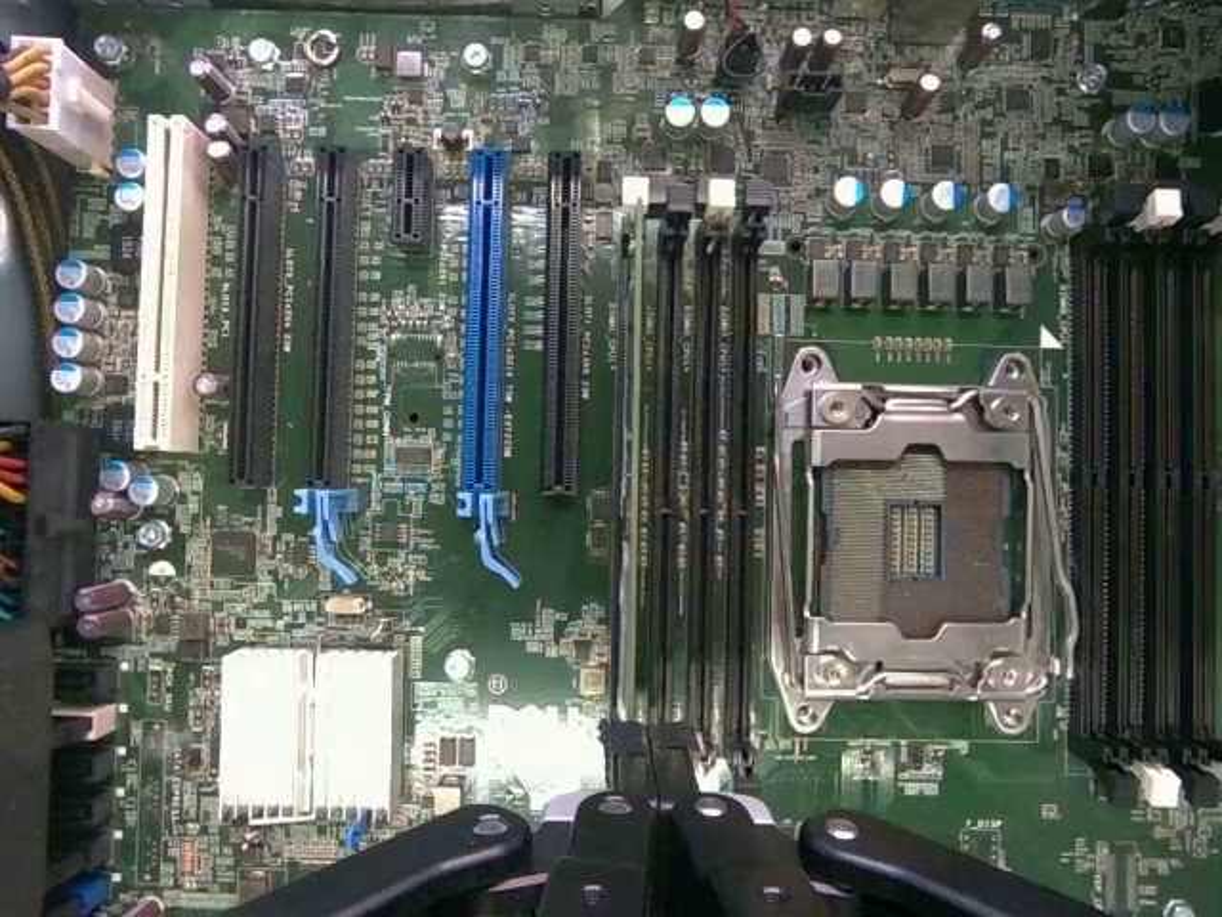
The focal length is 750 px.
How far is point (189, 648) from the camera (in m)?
0.199
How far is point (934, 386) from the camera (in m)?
0.202
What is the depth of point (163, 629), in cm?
19.9
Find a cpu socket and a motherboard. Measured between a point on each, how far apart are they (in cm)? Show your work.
Cpu socket: pixel (919, 577), depth ≈ 20.1 cm
Motherboard: pixel (825, 511), depth ≈ 20.0 cm
Offset across the image ≈ 3.1 cm
Depth offset = 20.1 - 20.0 = 0.1 cm
Straight-line distance = √(offset across the image² + depth offset²) = √(3.1² + 0.1²) = 3.1 cm
